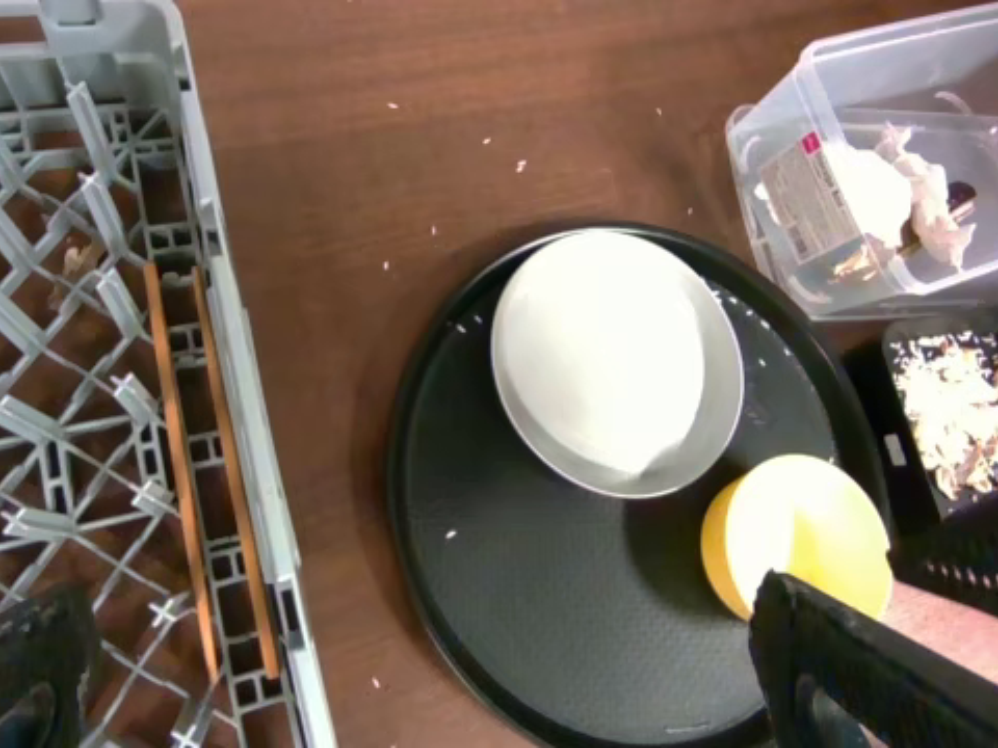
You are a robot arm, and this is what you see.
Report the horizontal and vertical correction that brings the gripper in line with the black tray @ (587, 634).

9.9 centimeters right, 26.1 centimeters down

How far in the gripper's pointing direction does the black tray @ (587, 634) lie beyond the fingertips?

23.8 centimeters

